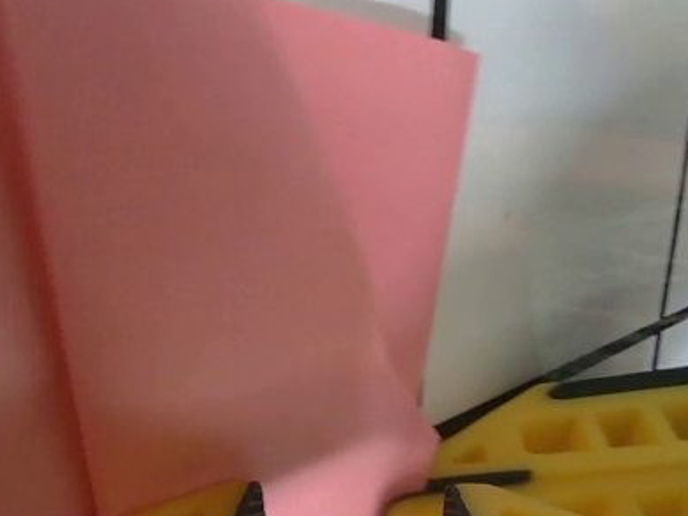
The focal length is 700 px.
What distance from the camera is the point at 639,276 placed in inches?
6.65

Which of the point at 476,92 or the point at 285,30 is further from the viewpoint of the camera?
the point at 476,92

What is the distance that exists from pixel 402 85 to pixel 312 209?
2.3 centimetres

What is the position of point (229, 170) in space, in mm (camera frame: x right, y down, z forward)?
(-13, -10, 81)

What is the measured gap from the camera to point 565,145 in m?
0.133

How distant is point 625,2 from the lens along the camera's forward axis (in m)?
0.138

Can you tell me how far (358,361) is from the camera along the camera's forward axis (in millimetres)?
102

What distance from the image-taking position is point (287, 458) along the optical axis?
9.7cm

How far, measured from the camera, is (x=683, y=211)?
180 millimetres

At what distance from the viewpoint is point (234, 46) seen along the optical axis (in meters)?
0.079

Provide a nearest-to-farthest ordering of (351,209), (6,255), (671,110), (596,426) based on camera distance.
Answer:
(6,255)
(351,209)
(596,426)
(671,110)

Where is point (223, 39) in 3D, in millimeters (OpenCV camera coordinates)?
(-13, -24, 78)

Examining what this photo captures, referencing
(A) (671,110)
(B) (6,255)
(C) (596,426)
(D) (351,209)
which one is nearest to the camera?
(B) (6,255)

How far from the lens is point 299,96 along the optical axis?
87 millimetres

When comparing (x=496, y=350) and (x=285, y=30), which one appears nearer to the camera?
(x=285, y=30)

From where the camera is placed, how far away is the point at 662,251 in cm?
17.6

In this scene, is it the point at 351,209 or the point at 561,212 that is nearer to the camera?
the point at 351,209

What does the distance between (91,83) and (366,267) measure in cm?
4.7

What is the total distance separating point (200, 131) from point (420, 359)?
56 mm

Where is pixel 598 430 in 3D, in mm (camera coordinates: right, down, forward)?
(43, 29, 118)

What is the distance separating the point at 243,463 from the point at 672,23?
0.132 m

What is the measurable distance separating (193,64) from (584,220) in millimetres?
96

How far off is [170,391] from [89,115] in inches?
1.27
